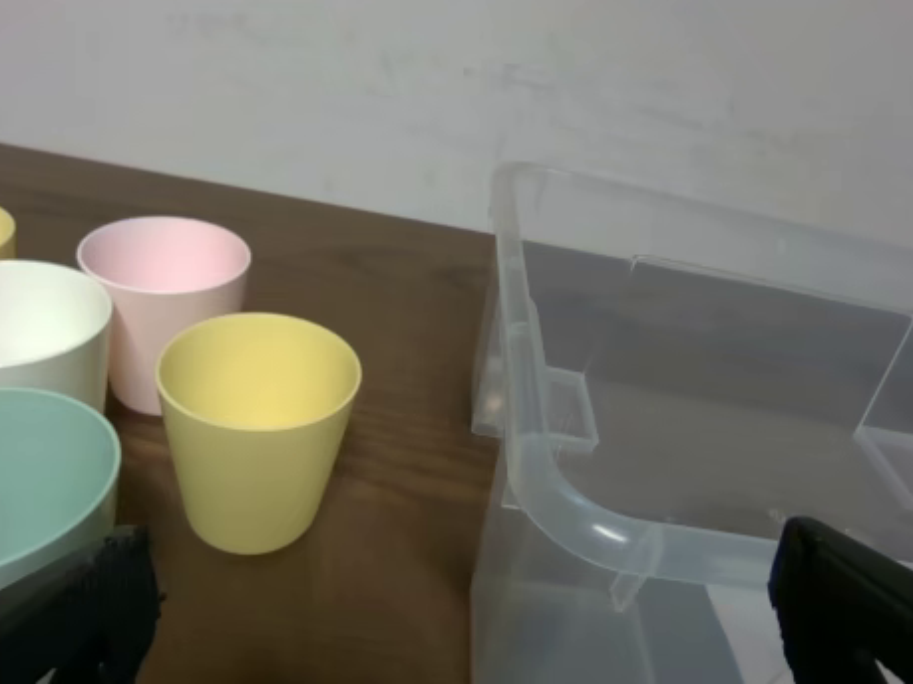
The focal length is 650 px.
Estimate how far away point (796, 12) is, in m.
0.52
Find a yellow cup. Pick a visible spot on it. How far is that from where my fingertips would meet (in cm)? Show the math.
Where the fingertips would meet: pixel (446, 556), depth: about 9.5 cm
Yellow cup: pixel (259, 374), depth: about 29.3 cm
Ahead = object depth - fingertip depth = 29.3 - 9.5 = 19.8 cm
Right of the fingertips: about -8.7 cm
Down from the fingertips: about -1.2 cm
Distance = sqrt(ahead^2 + right^2 + down^2) = sqrt(19.8^2 + (-8.7)^2 + (-1.2)^2) = 21.7 cm
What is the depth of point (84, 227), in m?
0.48
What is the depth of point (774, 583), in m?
0.08
